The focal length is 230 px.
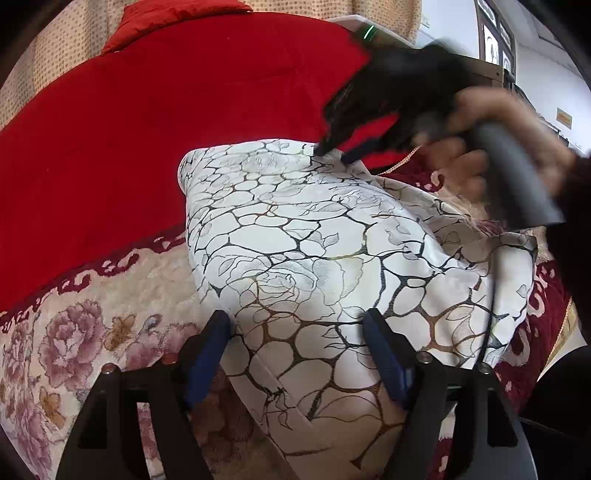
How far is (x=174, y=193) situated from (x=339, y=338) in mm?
383

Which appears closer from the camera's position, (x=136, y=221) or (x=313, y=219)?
(x=313, y=219)

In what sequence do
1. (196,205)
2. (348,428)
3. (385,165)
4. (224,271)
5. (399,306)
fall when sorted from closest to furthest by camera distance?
(348,428) → (399,306) → (224,271) → (196,205) → (385,165)

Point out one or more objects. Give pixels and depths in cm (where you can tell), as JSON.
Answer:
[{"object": "flowered blanket", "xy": [74, 333]}, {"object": "white garment", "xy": [332, 240], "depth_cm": 15.3}, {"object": "red quilt", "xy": [166, 128], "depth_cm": 33.7}]

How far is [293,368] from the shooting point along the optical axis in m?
0.09

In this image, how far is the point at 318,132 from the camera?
42.0cm

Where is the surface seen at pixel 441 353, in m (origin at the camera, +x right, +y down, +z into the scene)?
(0.077, 0.053, 0.091)

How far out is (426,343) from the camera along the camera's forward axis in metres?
0.10

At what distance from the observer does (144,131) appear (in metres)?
0.32

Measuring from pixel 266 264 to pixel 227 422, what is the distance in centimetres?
12.1

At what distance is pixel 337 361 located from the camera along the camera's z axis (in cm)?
9.1

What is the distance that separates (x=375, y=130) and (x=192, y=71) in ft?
1.49

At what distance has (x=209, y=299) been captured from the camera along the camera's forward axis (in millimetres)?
144

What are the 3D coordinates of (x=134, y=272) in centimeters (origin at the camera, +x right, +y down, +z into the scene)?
(-22.7, 3.0, 26.0)

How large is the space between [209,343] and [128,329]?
0.629 ft

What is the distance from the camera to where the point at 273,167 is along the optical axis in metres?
0.24

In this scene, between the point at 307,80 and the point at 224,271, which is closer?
the point at 224,271

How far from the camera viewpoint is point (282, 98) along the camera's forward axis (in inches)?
15.55
